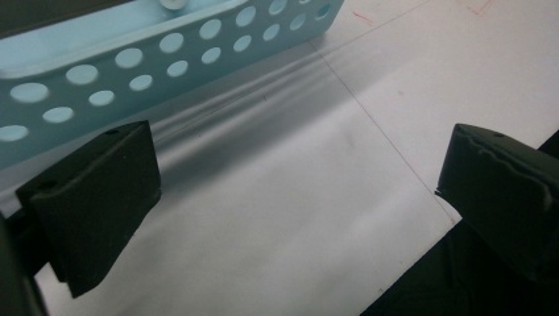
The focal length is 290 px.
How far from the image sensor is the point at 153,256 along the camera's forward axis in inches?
4.32

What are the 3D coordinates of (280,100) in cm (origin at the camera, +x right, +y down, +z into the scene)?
(0.0, -2.9, 14.2)

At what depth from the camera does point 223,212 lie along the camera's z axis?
0.120 metres

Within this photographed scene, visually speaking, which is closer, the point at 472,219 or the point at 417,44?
the point at 472,219

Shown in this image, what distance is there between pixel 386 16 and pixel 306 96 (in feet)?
0.268

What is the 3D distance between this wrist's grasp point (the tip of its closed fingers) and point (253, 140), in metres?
0.030

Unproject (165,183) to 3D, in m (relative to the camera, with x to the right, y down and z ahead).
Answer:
(-0.048, 0.011, 0.120)

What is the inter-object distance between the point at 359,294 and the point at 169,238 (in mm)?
80

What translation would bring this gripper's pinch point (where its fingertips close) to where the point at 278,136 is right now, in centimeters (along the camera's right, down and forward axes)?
(-0.5, -0.6, 2.8)

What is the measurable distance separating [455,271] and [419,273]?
0.017 m

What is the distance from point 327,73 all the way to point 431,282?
0.112 metres

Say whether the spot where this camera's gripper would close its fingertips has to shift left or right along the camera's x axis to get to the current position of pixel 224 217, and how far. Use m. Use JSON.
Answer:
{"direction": "left", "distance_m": 0.027}

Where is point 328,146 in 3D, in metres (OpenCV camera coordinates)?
(0.024, -0.005, 0.138)

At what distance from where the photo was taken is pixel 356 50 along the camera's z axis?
0.530ft

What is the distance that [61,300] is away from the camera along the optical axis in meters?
0.090

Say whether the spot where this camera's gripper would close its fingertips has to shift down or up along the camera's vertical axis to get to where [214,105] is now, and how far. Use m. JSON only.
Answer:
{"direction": "up", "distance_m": 0.020}

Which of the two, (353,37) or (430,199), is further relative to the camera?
(353,37)

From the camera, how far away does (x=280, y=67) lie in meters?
0.149

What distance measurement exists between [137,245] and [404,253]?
112 mm

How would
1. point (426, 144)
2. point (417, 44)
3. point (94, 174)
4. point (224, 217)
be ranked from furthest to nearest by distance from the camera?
1. point (417, 44)
2. point (426, 144)
3. point (224, 217)
4. point (94, 174)

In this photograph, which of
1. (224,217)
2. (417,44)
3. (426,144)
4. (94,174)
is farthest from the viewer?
(417,44)

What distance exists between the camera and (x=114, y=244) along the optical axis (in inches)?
2.68

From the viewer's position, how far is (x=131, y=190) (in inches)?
2.89

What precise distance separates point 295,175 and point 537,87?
0.166 m

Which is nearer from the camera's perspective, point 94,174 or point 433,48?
point 94,174

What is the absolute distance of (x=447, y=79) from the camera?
165mm

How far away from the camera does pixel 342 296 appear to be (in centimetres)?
11.6
